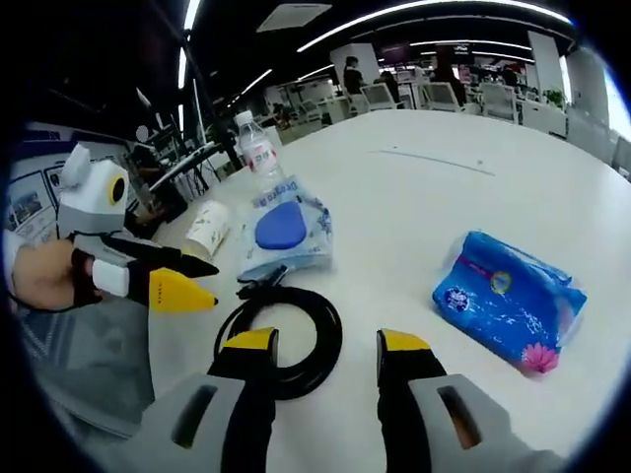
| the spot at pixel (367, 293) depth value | 17.5 cm |
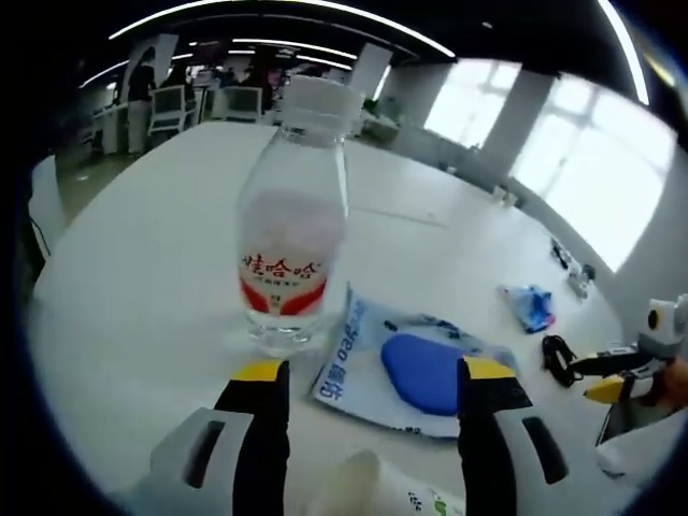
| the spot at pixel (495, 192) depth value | 107.4 cm |
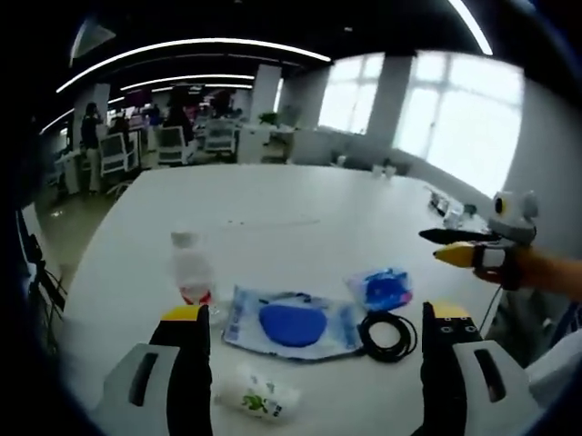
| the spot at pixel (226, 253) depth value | 39.7 cm |
